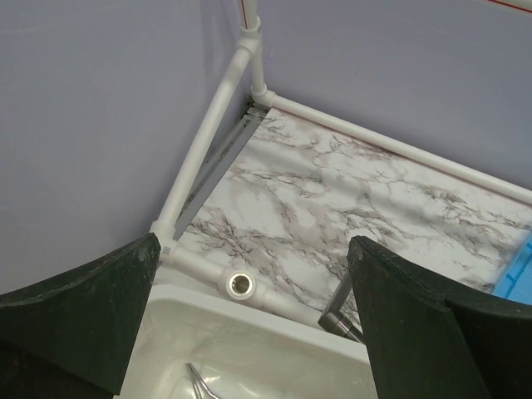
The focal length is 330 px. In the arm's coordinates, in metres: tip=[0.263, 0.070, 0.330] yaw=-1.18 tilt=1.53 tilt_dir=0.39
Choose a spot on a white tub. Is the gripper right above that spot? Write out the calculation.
White tub: pixel (252, 353)
Spot straight below the gripper: (225, 374)
Error right in the picture ≈ 0.023 m
Error up in the picture ≈ 0.004 m
Picture right, in the arm's axes = (cos(yaw), sin(yaw)) = (cos(-1.18), sin(-1.18)) = (0.381, -0.925)
Picture up, in the arm's axes = (-sin(yaw), cos(yaw)) = (0.925, 0.381)
Move = error right * picture right + error up * picture up = 0.023 * (0.381, -0.925) + 0.004 * (0.925, 0.381) = (0.012, -0.020) m
New position = tip + move = (0.263, 0.070) + (0.012, -0.020) = (0.275, 0.050) m
Length of the move = sqrt(0.012^2 + (-0.020)^2) = 0.023 m
Lined up (within 0.02 m)? 0.023 >= 0.02, so no
